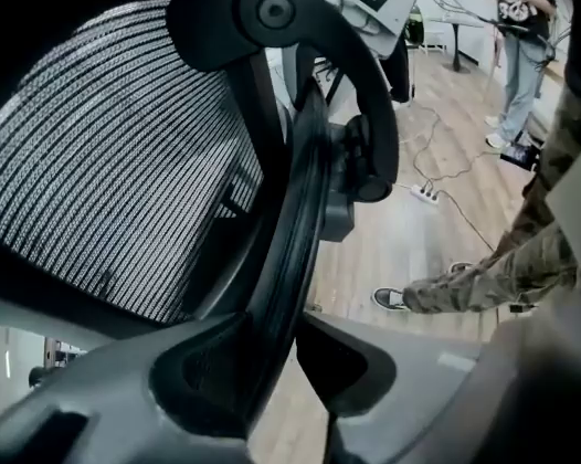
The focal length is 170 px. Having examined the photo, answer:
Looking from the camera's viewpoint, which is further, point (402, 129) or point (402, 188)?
point (402, 129)

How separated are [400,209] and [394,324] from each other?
0.636 meters

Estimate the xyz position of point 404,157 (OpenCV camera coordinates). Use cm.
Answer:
(83.3, -53.3, 104.2)

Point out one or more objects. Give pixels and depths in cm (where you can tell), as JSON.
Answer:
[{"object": "chair", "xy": [117, 162]}, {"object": "wood floor", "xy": [404, 245], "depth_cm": 82.7}, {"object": "leg", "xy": [492, 274]}, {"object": "dark shoe", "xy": [390, 299], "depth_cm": 73.9}, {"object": "white power strip", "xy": [425, 194], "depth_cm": 86.0}]

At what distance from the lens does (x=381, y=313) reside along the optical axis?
737mm

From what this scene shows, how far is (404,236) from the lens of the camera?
2.778ft

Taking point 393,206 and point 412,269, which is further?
point 393,206

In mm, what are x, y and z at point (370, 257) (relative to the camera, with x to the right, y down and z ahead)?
(442, 141, 879)

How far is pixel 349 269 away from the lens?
90.0cm

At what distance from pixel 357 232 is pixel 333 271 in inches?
10.68

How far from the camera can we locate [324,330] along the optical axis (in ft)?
0.224

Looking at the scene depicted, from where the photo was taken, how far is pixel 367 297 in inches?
31.39

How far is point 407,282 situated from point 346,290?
0.316 meters

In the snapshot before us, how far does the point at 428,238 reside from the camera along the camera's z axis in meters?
0.789

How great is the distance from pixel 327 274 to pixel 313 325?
2.974ft

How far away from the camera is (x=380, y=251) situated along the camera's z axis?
871 mm

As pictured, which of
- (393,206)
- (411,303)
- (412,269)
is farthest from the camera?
(393,206)

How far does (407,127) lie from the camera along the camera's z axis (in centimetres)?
113.7
